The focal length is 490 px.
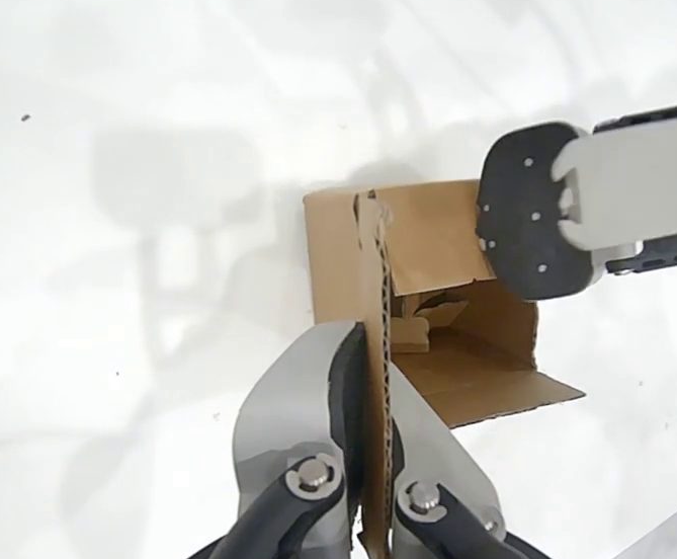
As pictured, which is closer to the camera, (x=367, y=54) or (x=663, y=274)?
(x=367, y=54)

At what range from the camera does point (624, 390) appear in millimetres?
342

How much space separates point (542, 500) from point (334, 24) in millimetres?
324

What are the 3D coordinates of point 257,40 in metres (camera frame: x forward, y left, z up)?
(0.244, 0.037, 0.109)

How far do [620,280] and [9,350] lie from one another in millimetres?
362

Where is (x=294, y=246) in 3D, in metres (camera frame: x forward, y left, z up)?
(0.251, 0.022, 0.016)

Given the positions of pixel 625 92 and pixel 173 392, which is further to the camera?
pixel 625 92

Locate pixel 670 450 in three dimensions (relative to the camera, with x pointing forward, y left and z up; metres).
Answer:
(0.366, -0.278, -0.139)

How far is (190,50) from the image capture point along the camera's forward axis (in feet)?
0.768

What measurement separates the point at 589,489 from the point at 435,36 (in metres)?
0.324

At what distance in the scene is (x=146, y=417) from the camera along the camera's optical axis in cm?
22.7

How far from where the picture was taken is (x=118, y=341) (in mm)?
222

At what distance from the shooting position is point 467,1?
282 mm

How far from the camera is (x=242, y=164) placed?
0.242m

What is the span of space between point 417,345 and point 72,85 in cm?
18.7

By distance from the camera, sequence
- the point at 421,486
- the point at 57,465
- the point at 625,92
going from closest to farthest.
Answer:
1. the point at 421,486
2. the point at 57,465
3. the point at 625,92

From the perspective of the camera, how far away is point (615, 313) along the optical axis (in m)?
0.334

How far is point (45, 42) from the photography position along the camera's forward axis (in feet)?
0.700

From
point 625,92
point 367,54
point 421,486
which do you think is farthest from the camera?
point 625,92

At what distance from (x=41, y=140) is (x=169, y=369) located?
10.8cm

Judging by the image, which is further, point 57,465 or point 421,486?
point 57,465

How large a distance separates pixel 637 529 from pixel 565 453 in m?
0.125

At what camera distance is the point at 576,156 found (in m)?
0.120
